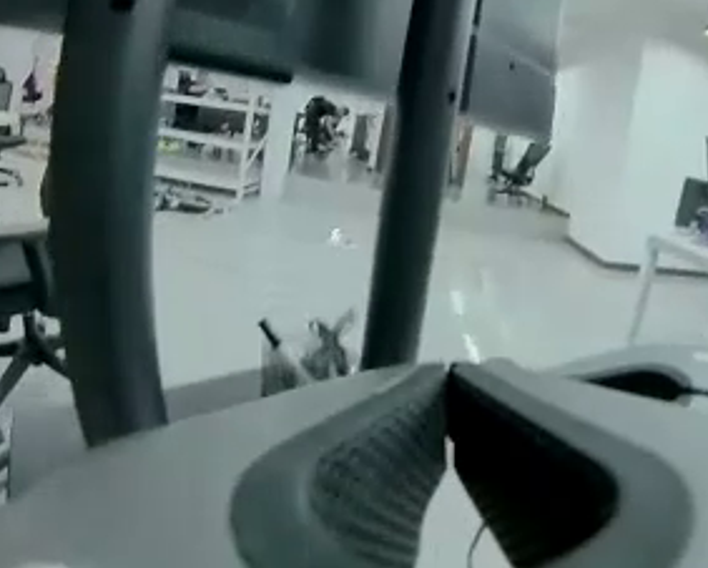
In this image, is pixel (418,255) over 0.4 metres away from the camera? No
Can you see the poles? Yes
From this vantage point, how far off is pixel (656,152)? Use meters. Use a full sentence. The distance from the camera to pixel (656,152) comes out to 2.64 metres.
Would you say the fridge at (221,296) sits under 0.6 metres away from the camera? There isn't a fridge in this view.
